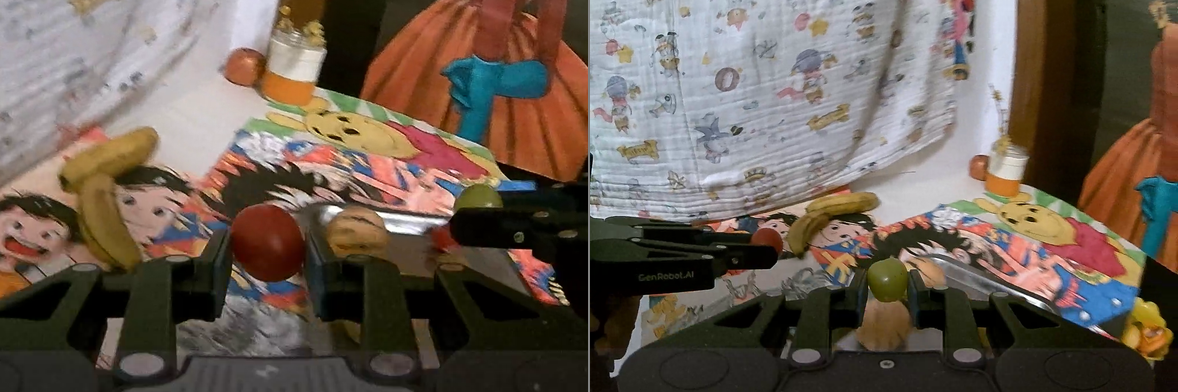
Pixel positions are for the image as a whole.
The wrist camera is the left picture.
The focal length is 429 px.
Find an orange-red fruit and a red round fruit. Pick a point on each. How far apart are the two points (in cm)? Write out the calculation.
Orange-red fruit: at (244, 65), depth ~ 67.1 cm
Red round fruit: at (266, 240), depth ~ 14.4 cm
Gap in the image plane ~ 15.4 cm
Depth gap = 67.1 - 14.4 = 52.7 cm
Straight-line distance = sqrt(gap in the image plane**2 + depth gap**2) = sqrt(15.4**2 + 52.7**2) = 54.9 cm
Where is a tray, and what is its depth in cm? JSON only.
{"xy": [407, 225], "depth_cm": 38.7}
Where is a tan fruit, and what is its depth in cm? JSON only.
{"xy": [357, 231], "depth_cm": 29.8}
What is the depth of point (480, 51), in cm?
83.3
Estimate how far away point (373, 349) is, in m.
0.06
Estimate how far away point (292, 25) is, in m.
0.65
